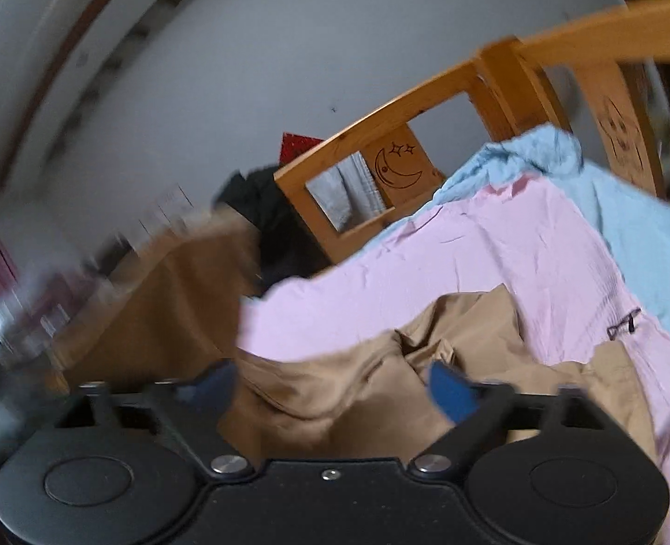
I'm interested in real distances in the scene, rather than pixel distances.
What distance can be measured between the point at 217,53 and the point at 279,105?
64.8 cm

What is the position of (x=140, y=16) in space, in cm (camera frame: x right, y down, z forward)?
(-136.6, -181.8, 165.4)

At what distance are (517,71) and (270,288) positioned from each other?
3.146ft

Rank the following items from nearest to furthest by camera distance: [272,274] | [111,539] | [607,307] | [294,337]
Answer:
1. [111,539]
2. [607,307]
3. [294,337]
4. [272,274]

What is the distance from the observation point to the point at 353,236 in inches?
30.87

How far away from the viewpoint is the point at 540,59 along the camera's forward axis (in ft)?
1.398

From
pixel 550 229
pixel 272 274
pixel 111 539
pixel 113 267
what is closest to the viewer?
pixel 111 539

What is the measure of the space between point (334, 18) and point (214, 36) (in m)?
0.872

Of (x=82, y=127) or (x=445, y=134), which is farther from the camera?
(x=82, y=127)

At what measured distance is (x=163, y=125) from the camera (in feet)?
7.634

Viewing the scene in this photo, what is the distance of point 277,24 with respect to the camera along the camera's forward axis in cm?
189.0

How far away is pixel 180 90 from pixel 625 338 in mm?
2815

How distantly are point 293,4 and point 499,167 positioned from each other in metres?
2.085

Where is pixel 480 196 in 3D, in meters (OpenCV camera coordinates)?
(0.265, -0.140, 0.586)

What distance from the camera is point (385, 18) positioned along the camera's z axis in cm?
178.6

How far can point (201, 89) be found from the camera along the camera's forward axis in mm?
2164

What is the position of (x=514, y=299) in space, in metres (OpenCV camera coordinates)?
(0.201, 0.029, 0.352)

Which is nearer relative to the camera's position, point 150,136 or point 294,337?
point 294,337

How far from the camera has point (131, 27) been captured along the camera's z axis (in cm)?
170.6

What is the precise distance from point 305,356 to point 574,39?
60.8 cm

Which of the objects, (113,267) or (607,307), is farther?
(113,267)

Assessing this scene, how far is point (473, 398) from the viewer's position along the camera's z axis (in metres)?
0.093

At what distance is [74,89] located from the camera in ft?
6.050
